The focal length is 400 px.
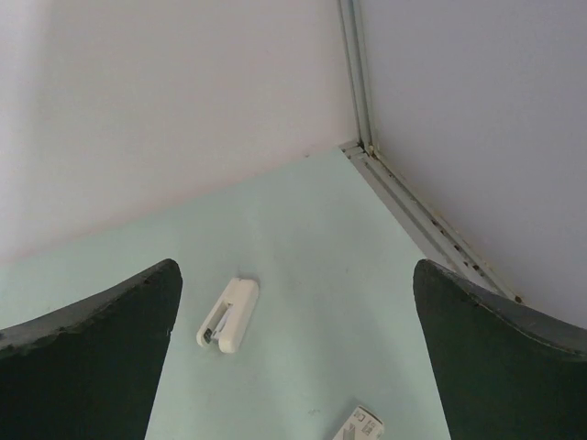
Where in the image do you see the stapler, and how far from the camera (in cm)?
(228, 314), 51.0 cm

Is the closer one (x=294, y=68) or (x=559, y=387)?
(x=559, y=387)

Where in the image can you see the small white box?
(358, 426)

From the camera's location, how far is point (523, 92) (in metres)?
0.359

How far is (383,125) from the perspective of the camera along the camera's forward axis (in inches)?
28.42

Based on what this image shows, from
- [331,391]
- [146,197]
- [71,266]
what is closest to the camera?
[331,391]

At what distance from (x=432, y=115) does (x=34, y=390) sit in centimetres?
55.1

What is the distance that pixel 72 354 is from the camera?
80 mm

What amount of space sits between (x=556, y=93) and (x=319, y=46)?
472mm

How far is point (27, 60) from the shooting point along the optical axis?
600mm

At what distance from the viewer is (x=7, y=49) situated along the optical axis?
1.923 feet

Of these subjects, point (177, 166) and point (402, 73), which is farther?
point (177, 166)

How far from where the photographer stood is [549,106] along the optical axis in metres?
0.335

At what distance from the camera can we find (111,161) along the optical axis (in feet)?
2.370

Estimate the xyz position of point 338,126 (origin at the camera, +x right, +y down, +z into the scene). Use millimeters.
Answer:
(93, -191, 811)

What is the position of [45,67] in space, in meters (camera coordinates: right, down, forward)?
(-0.386, -0.238, 0.612)

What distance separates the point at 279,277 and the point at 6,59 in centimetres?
52.5

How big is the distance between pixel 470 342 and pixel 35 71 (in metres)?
0.728

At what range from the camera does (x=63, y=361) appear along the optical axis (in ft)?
0.252
